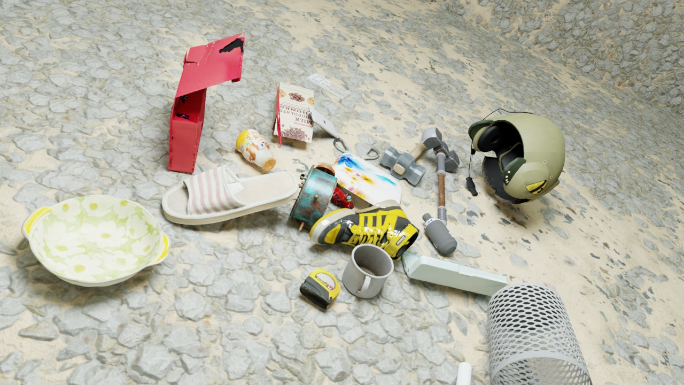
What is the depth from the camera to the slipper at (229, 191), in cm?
94.7
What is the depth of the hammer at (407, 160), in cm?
139.3
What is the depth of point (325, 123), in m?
1.273
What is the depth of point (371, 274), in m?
0.895
